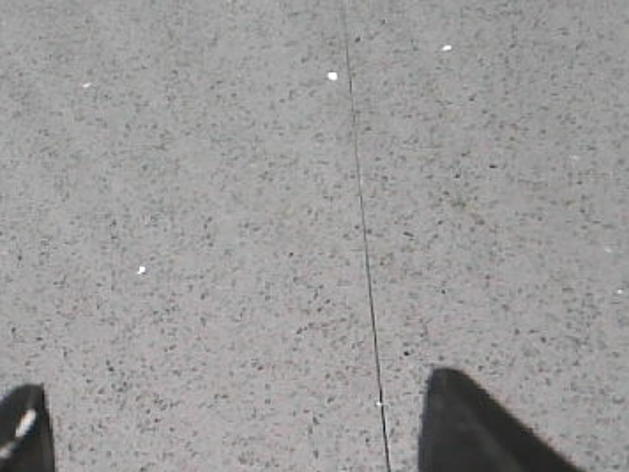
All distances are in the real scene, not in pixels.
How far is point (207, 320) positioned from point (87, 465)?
79mm

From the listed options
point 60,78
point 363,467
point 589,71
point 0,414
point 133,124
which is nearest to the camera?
point 0,414

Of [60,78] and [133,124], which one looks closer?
[133,124]

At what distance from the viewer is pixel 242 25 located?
49.6cm

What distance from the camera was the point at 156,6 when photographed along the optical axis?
526mm

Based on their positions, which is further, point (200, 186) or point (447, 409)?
point (200, 186)

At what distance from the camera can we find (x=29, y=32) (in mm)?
543

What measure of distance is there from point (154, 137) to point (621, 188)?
0.759 ft

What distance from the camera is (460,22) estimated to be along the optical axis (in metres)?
0.45

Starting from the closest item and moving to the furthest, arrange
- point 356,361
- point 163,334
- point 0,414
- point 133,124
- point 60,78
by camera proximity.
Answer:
1. point 0,414
2. point 356,361
3. point 163,334
4. point 133,124
5. point 60,78

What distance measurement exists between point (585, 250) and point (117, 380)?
0.671ft

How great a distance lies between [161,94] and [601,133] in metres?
0.23

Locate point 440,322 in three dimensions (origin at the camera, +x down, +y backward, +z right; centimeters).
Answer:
(3.5, -36.1, 5.1)

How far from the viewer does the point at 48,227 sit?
442mm

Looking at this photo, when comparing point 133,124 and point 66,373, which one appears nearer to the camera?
point 66,373

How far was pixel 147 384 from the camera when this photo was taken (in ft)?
1.23

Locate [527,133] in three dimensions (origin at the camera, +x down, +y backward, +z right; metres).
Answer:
(-0.047, -0.404, 0.096)

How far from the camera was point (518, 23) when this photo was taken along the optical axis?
44.4 centimetres

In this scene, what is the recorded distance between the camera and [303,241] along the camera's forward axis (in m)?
0.40

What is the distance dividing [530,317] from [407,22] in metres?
0.18

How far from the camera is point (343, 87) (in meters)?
0.45

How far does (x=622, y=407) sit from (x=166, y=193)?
229mm

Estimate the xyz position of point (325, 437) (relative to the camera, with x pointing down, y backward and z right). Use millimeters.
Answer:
(78, -344, 4)
